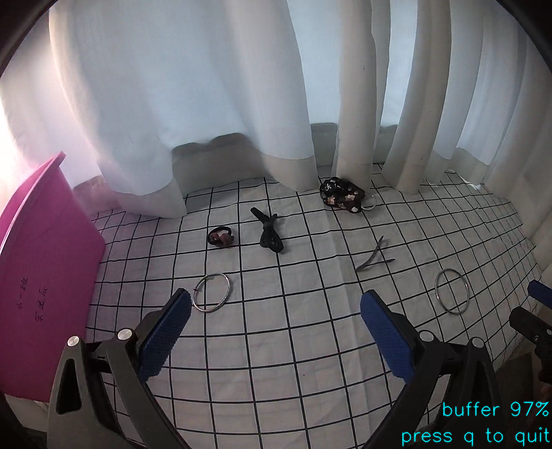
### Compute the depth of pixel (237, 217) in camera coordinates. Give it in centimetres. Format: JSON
{"answer_cm": 31.0}

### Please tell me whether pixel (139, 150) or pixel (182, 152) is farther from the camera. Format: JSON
{"answer": "pixel (182, 152)"}

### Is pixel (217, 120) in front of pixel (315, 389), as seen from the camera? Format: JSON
{"answer": false}

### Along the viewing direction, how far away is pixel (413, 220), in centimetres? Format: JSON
{"answer_cm": 29.3}

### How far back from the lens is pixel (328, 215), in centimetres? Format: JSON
{"answer_cm": 30.4}

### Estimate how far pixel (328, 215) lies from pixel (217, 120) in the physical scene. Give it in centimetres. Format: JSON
{"answer_cm": 22.1}

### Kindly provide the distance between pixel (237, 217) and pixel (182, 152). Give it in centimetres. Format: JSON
{"answer_cm": 14.6}

